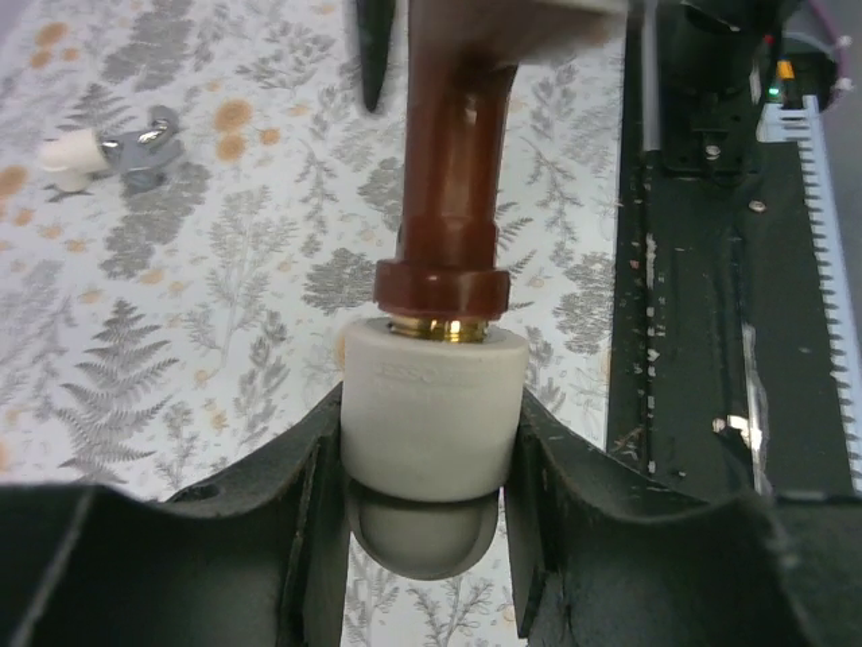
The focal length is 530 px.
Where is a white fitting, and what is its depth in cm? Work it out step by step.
Pixel: (428, 407)
Edges: (343, 405), (517, 419)
Span in pixels = sqrt((517 - 343)^2 + (419 - 405)^2) = 175 px
Physical span: about 3.5 cm
Depth = focal length * physical span / span in pixels = 530 * 3.5 / 175 = 10.6 cm
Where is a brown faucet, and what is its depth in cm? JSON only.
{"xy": [441, 289], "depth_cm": 10.3}
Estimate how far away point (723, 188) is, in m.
0.39
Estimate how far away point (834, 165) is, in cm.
38.8
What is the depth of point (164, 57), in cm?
56.2
